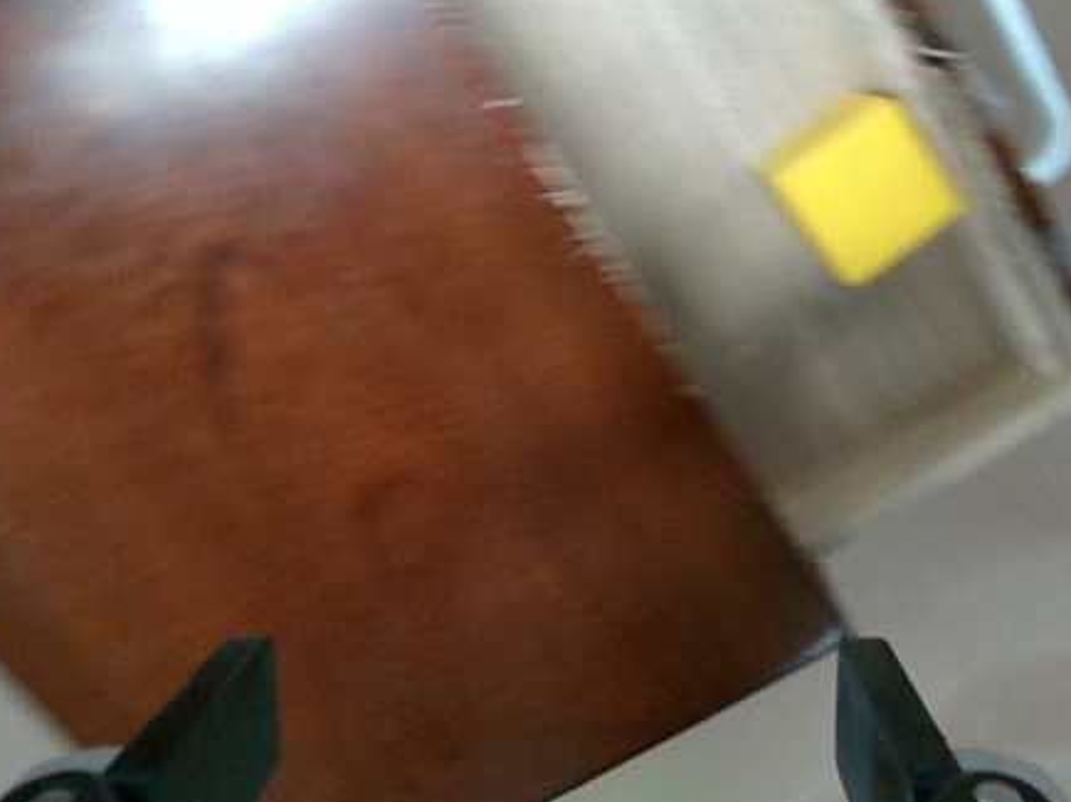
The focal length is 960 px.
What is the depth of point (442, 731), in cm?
34.1
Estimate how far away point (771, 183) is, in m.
0.35
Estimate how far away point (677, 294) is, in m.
0.39
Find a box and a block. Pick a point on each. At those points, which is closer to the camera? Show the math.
Box: at (260, 334), depth ≈ 29.5 cm
Block: at (867, 191), depth ≈ 33.3 cm
Comparison: 29.5 < 33.3
Closer to the camera: box
